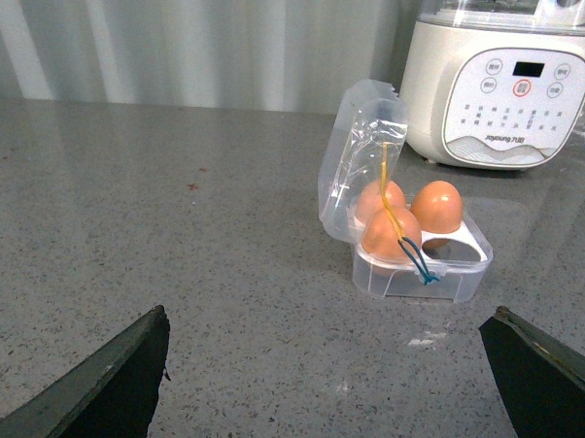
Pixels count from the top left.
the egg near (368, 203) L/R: right
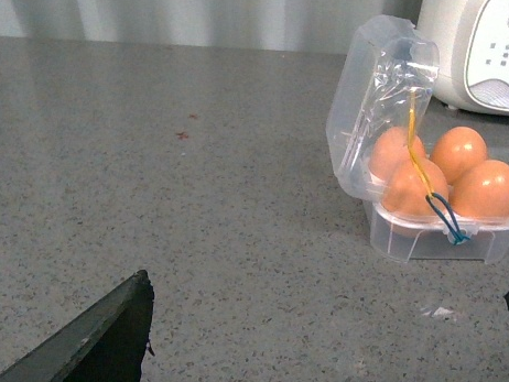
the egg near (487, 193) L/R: right
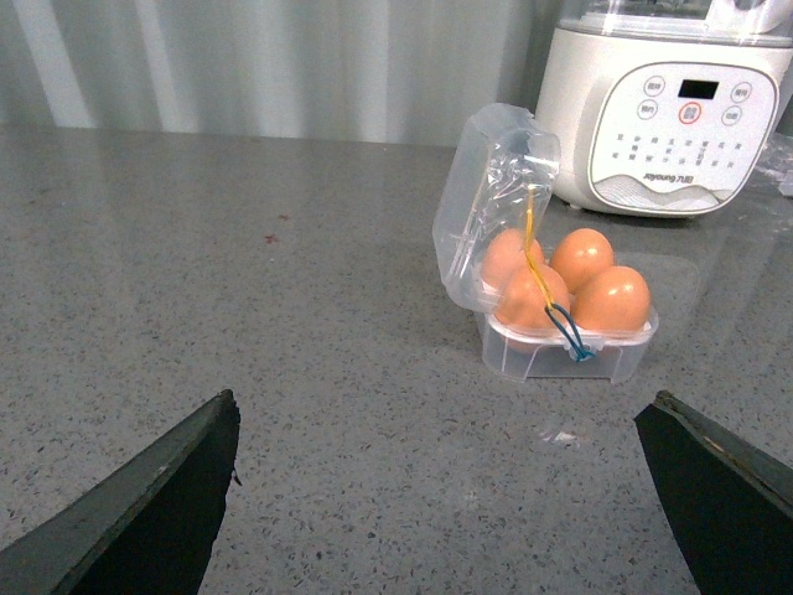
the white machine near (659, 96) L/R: right
